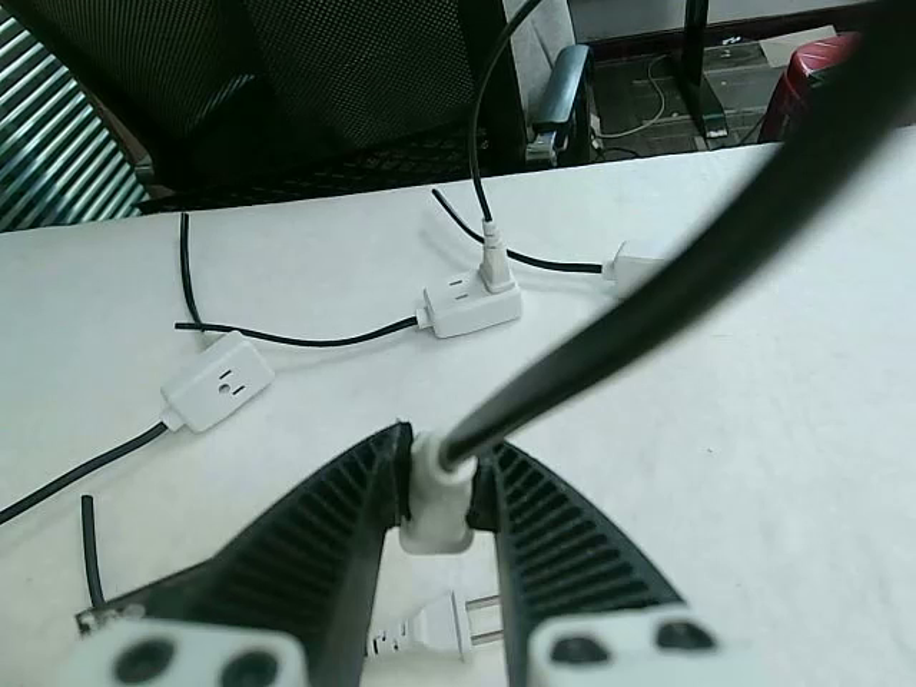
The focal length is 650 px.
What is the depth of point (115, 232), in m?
0.453
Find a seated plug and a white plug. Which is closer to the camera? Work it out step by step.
Seated plug: at (494, 269), depth ≈ 30.9 cm
White plug: at (434, 501), depth ≈ 12.1 cm
Depths: 12.1 < 30.9
Closer to the camera: white plug
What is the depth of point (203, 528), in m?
0.292
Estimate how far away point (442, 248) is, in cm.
37.4
